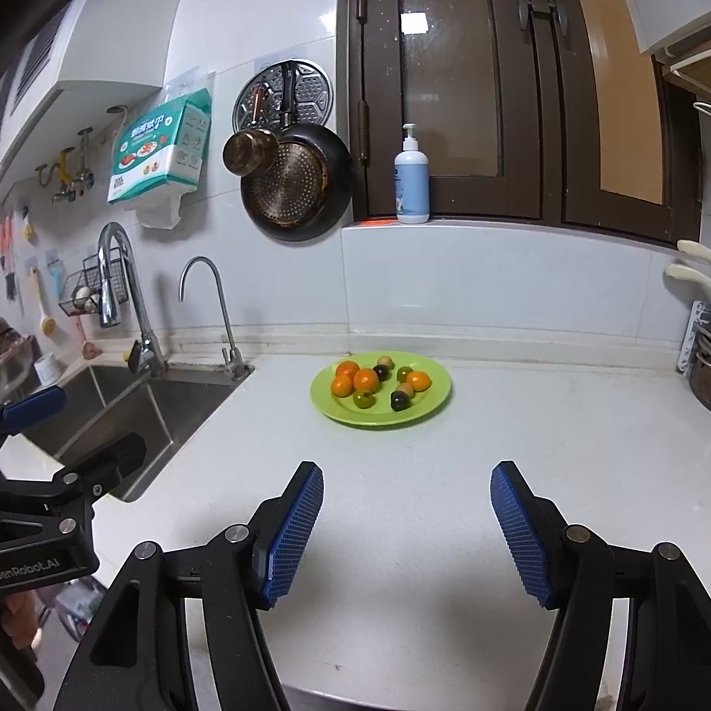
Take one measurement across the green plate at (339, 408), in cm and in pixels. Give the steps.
Real span ~ 21.4 cm
Edges: (310, 397), (450, 380)
Apparent span = sqrt((450 - 310)**2 + (397 - 380)**2) = 141 px
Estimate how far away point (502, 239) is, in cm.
51.9
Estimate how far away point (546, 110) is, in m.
0.435
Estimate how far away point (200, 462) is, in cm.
38.1
